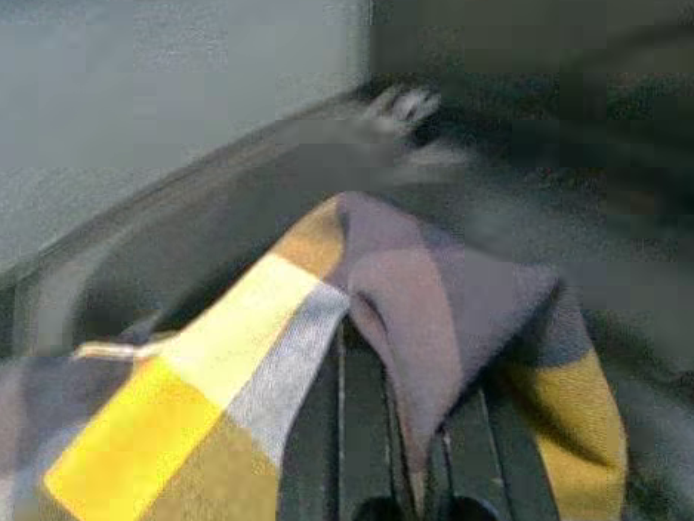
(1) Please tell me whether the surface at (660, 172) or the surface at (273, 443) is farther from the camera. Tell me briefly.
Solution: The surface at (660, 172) is further.
(2) Please tell me whether the surface at (221, 520) or the surface at (123, 157) is farther from the camera. Tell me briefly.
Solution: The surface at (123, 157) is further.
(3) how far between the surface at (221, 520) and the surface at (273, 443)
(Unit: inches) Tell me briefly.
Solution: About 0.5 in apart.
(4) Estimate the distance that separates the surface at (465, 327) and the surface at (175, 477). (Unit: inches) Tell me briefly.
Solution: I get 2.1 in.
(5) Could you estimate how far the surface at (465, 327) is from the camera, in inches? Tell me briefly.
Solution: It's about 3.2 in away.
(6) From where this photo was taken, how far away is the surface at (175, 477), in inches? Tell me briefly.
Solution: Its depth is about 3.8 in.
